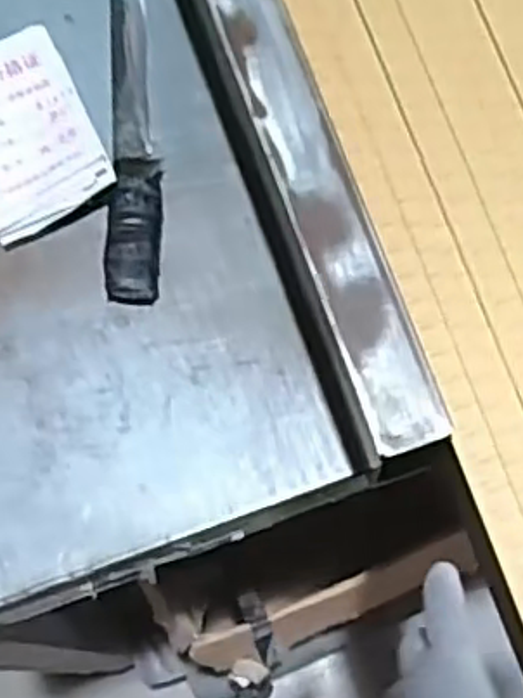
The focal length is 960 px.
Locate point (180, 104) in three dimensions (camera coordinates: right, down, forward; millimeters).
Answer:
(-47, -142, 607)

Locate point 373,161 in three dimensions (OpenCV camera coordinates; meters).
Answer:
(0.059, -0.096, 0.526)

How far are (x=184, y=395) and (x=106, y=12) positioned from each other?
0.823ft

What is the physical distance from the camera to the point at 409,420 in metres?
0.462

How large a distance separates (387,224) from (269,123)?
78mm

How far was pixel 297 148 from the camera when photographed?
0.510m

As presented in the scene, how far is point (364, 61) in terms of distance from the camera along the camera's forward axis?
547mm

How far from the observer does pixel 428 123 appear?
21.12 inches

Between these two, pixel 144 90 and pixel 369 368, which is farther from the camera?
pixel 144 90

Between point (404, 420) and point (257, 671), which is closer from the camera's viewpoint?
point (404, 420)

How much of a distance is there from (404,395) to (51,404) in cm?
20.8

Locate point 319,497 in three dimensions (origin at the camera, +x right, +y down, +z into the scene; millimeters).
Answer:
(33, 85, 542)

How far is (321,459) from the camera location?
1.764ft

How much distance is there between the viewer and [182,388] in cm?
55.3

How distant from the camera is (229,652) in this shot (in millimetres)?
873

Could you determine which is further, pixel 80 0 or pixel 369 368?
pixel 80 0

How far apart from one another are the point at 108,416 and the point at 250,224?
138 millimetres

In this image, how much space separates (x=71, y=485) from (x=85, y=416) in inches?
1.60

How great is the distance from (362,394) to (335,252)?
0.074 metres

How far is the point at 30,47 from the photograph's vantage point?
0.618 m

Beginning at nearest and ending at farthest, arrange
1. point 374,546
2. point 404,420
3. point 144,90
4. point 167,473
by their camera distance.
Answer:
point 404,420 → point 167,473 → point 144,90 → point 374,546

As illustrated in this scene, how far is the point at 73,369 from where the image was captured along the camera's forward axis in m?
0.560

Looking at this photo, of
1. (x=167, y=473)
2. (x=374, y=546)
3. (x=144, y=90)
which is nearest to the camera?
(x=167, y=473)
